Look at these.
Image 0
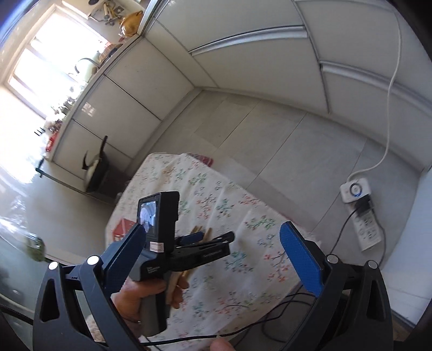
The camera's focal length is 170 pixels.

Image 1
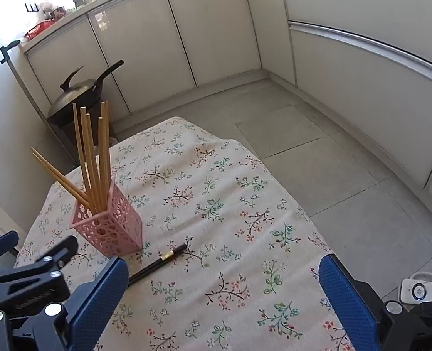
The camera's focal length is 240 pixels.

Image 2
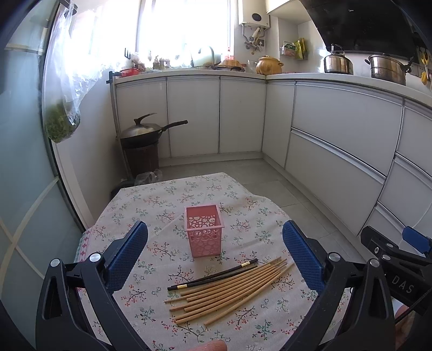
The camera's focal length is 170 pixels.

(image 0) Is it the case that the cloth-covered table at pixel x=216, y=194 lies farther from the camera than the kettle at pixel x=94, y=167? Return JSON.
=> {"estimate": false}
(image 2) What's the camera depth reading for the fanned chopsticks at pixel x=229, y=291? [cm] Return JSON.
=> {"estimate_cm": 27.2}
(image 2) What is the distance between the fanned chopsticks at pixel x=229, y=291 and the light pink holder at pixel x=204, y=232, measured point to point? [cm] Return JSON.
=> {"estimate_cm": 13.5}
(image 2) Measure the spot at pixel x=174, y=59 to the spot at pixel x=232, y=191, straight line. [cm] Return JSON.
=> {"estimate_cm": 162.2}
